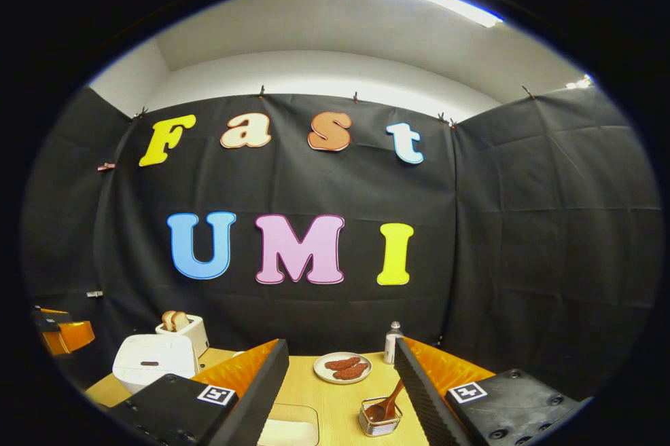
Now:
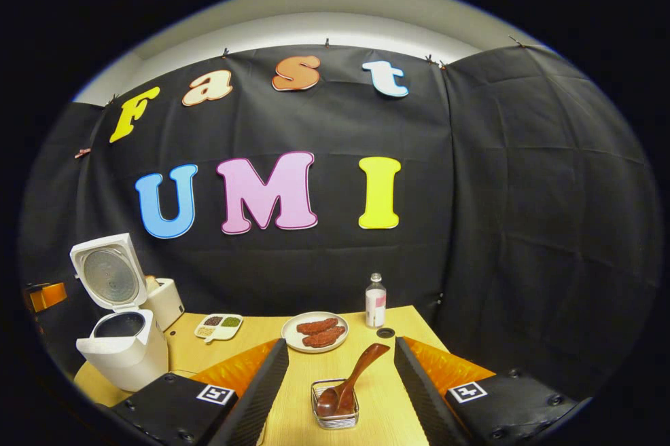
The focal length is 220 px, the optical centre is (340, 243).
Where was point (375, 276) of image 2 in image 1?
[395, 324]
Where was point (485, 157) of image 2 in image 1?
[483, 220]
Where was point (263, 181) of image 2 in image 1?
[299, 239]
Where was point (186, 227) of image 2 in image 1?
[219, 271]
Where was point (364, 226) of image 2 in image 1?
[381, 283]
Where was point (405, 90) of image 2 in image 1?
[420, 156]
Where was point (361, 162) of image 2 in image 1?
[382, 228]
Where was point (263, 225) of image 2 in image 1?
[296, 278]
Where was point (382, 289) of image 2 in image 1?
[400, 334]
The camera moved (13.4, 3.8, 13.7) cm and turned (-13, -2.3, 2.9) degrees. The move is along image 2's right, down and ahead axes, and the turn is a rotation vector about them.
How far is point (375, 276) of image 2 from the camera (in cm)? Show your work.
In image 1: (395, 324)
Lens distortion: too large to triangulate
Depth ≈ 60.5 cm
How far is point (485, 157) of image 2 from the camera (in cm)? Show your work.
In image 1: (483, 220)
Lens distortion: too large to triangulate
Depth ≈ 68.4 cm
